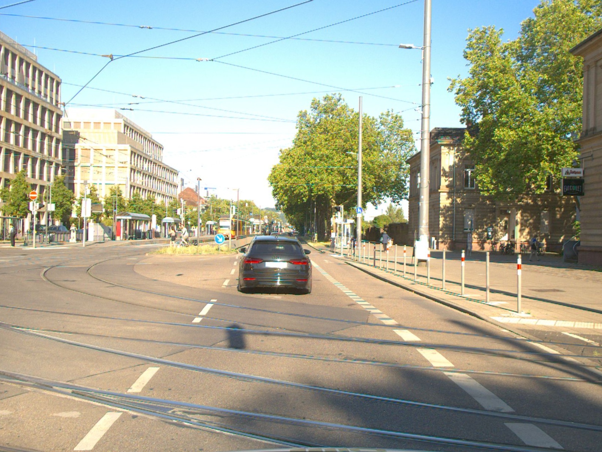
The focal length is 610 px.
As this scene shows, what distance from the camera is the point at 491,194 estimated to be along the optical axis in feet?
188

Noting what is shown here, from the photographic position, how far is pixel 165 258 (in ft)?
107

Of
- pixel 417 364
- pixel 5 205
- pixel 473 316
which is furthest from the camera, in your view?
pixel 5 205

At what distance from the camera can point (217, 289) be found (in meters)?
15.9

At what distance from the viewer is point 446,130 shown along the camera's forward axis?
2490 inches

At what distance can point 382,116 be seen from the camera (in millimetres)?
77222

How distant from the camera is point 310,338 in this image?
867 cm

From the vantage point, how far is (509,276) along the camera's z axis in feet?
70.7

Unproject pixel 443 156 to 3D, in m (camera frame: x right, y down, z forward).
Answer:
(13.46, -6.28, 57.38)

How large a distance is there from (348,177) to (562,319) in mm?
60734

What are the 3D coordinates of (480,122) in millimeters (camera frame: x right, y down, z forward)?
(15164, -8357, 51253)

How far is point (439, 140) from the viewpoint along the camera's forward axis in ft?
187

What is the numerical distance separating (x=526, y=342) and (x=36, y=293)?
10681 millimetres

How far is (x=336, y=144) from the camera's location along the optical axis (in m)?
73.0

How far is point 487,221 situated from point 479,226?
84 cm

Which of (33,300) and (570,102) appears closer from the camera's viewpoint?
(33,300)

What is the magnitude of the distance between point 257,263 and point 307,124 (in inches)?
2585

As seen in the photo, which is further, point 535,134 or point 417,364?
point 535,134

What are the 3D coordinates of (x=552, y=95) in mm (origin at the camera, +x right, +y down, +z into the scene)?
(21390, -10594, 51408)

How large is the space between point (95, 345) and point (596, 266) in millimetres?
24754

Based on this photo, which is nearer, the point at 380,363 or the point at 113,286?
the point at 380,363

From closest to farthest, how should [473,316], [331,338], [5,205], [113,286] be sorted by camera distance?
[331,338] → [473,316] → [113,286] → [5,205]

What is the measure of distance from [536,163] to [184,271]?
1309 inches
